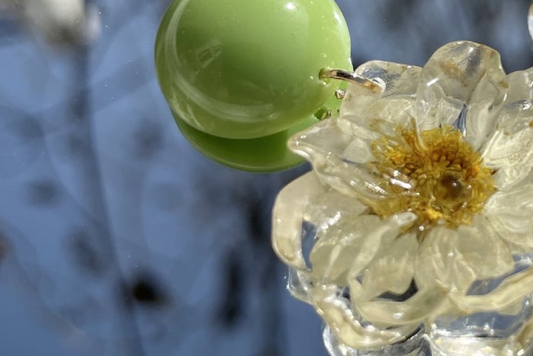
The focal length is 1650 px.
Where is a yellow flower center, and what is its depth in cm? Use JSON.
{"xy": [431, 176], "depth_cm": 14.2}
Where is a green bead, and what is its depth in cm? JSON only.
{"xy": [250, 50], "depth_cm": 15.3}
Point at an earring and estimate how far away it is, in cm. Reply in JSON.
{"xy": [392, 176], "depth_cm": 14.2}
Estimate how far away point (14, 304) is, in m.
0.156
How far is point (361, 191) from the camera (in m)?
0.141
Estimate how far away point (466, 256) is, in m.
0.138
